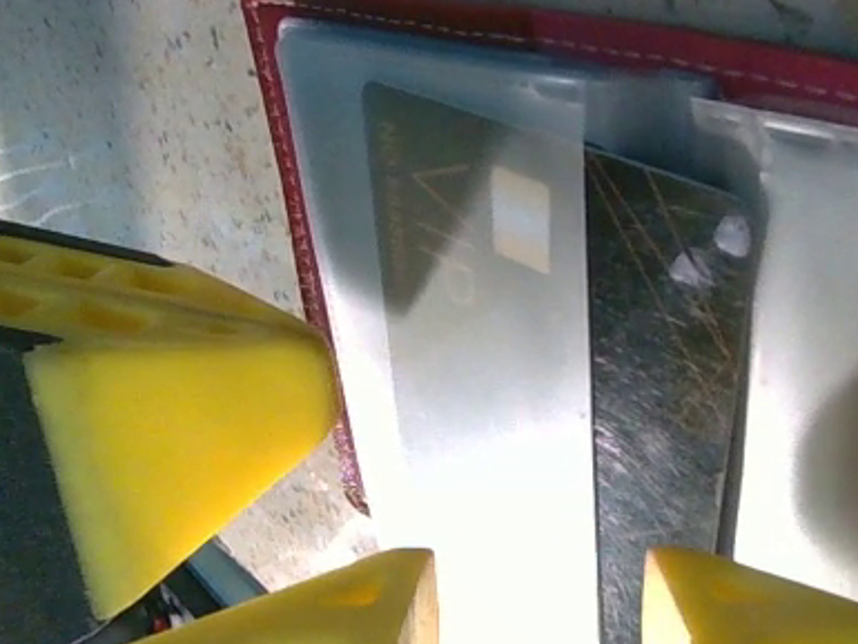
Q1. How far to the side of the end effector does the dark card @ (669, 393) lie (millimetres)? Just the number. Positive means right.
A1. 15

